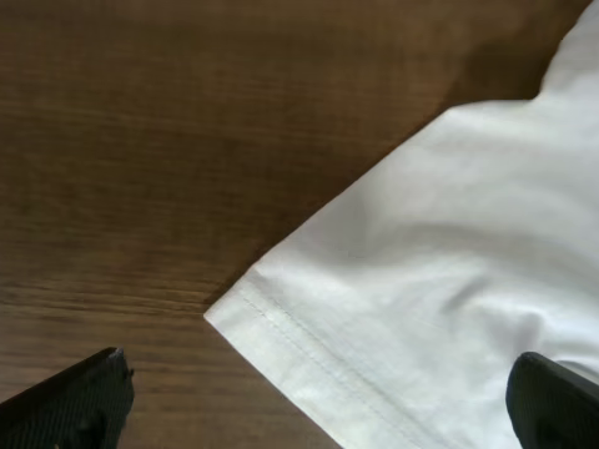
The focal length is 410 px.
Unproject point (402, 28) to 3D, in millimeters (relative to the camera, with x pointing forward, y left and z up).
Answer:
(159, -41, 79)

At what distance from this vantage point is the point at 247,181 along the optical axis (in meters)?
0.15

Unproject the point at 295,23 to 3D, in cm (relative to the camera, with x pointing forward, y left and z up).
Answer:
(15.7, 0.2, 7.9)

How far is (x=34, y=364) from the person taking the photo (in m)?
0.14

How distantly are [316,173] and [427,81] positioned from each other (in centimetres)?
5.8

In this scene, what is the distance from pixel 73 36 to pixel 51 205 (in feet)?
0.21

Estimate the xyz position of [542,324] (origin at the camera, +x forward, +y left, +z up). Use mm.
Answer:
(151, -94, -39)

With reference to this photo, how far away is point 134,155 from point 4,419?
4.10 inches

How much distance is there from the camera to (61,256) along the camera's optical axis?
5.76 inches

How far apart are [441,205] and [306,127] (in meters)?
0.06

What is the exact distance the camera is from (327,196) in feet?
0.50

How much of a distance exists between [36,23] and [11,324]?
0.359 feet

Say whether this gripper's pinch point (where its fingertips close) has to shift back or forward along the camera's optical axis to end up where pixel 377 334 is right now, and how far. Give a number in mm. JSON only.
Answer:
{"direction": "forward", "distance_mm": 53}

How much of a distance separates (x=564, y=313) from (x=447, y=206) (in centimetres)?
6.2

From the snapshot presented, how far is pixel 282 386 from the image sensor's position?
0.476 feet

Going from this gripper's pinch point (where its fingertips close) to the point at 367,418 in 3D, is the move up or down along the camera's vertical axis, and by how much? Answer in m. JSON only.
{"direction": "down", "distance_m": 0.036}

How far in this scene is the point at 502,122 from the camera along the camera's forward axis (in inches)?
6.13

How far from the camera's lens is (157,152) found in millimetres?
151

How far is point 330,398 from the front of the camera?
0.477ft

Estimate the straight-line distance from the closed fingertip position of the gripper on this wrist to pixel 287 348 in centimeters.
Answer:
5.3

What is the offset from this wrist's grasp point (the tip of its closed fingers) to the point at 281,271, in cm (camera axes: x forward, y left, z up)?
(5.4, 1.1, 1.7)

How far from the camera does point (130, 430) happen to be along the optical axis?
0.14 meters
